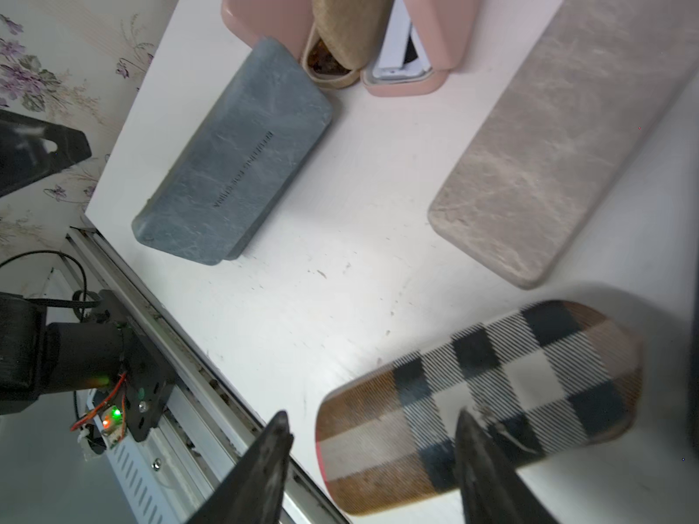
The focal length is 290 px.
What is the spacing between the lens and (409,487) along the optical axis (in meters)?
0.134

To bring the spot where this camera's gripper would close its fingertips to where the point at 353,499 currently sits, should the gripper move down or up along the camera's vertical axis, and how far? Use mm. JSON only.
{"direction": "down", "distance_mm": 60}

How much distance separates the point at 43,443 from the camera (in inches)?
15.44

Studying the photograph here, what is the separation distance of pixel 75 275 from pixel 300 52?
446 millimetres

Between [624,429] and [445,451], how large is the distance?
6.8 cm

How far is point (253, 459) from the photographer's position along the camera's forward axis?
0.243ft

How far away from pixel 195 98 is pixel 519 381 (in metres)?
0.453

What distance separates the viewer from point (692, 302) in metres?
0.124

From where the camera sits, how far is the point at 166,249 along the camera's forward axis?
227mm

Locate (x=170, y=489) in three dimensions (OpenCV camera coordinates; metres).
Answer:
(-0.153, 0.183, 0.261)

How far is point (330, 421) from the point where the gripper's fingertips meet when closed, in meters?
0.074

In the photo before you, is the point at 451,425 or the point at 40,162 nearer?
the point at 451,425

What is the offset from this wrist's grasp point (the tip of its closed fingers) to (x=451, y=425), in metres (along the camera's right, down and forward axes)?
(0.040, 0.017, 0.033)

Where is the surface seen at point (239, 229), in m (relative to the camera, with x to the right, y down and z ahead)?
(-0.090, -0.025, 0.246)

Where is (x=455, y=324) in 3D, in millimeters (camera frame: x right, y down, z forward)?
(64, 35, 172)

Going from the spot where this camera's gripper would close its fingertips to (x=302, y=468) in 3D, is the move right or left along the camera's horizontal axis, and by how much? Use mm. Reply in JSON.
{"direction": "left", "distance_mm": 38}

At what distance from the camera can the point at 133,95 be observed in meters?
0.529

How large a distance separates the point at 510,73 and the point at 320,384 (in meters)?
0.234

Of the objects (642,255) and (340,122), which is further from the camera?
(340,122)

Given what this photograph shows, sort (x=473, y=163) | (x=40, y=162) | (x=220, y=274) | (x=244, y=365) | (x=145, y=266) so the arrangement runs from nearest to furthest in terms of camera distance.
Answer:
1. (x=473, y=163)
2. (x=40, y=162)
3. (x=244, y=365)
4. (x=220, y=274)
5. (x=145, y=266)

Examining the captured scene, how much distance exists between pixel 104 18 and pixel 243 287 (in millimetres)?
521

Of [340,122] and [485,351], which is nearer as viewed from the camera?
[485,351]

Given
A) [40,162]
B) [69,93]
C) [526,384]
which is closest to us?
[526,384]

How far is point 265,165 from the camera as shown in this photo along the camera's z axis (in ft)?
0.754

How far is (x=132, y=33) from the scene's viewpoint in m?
0.506

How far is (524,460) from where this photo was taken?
116mm

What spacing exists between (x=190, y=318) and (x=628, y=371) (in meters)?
0.325
